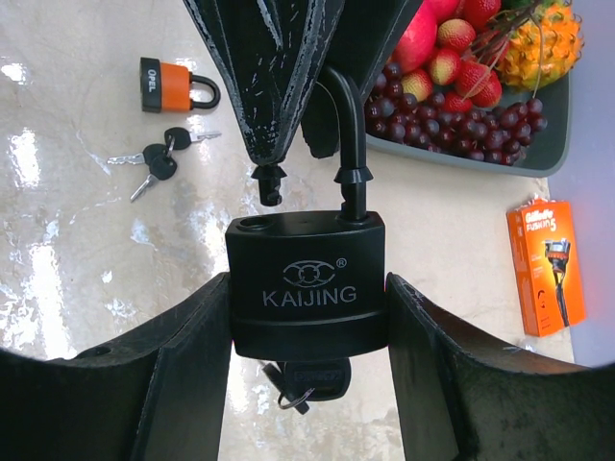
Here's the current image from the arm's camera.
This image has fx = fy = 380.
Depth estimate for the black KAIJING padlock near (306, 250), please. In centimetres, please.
11.9
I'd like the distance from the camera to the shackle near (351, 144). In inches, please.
4.8
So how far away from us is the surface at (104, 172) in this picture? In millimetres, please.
337
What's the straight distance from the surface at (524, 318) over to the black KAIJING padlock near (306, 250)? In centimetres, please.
51.4
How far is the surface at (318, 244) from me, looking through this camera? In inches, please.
4.7
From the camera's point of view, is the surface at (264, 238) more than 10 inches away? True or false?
false
